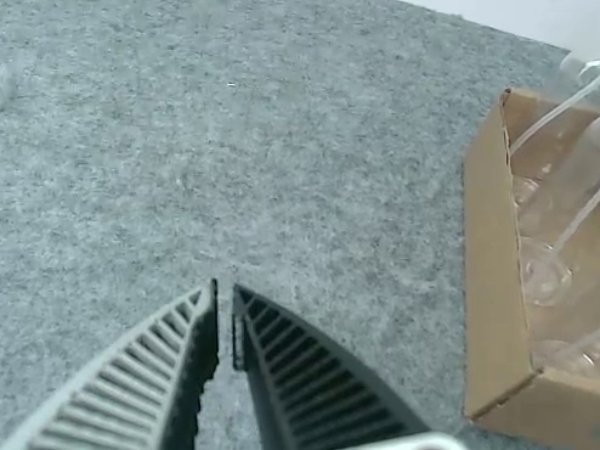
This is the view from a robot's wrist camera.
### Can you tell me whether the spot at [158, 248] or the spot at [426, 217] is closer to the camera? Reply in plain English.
The spot at [158, 248], it seems.

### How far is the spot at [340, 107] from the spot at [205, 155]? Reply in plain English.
Just about 11.5 centimeters.

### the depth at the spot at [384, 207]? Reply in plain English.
About 38.2 centimeters.

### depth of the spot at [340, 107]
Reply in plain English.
It's roughly 41.8 centimeters from the lens.

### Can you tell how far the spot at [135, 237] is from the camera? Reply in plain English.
Approximately 32.9 centimeters.

